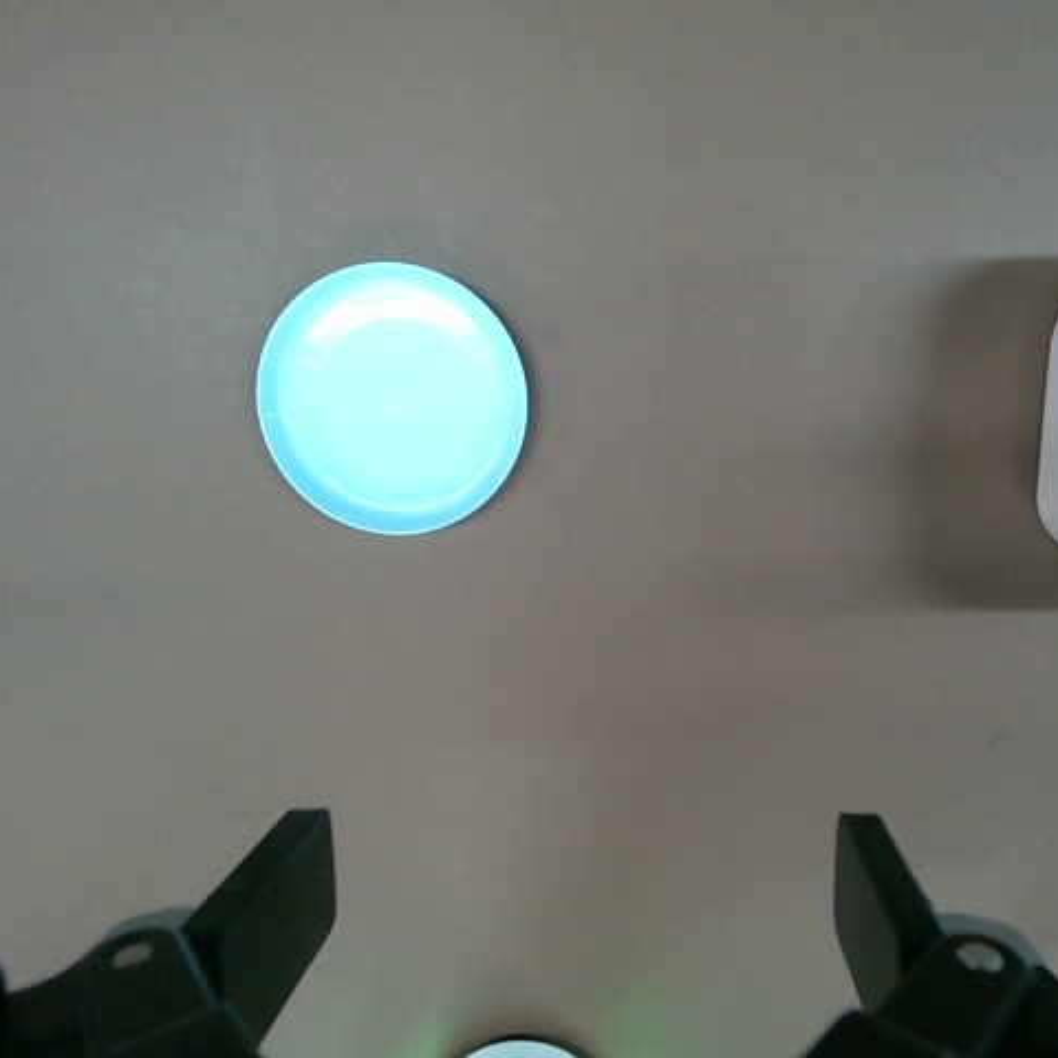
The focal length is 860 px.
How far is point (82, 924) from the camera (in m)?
0.682
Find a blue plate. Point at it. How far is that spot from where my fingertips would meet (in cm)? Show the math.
Where the fingertips would meet: at (583, 861), depth ≈ 16.4 cm
Blue plate: at (391, 397), depth ≈ 59.5 cm
Ahead = object depth - fingertip depth = 59.5 - 16.4 = 43.1 cm
Right of the fingertips ≈ -16.1 cm
Down from the fingertips ≈ -16.0 cm
Distance = sqrt(ahead^2 + right^2 + down^2) = sqrt(43.1^2 + (-16.1)^2 + (-16.0)^2) = 48.7 cm
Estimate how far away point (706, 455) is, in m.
0.616
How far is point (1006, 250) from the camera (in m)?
0.592
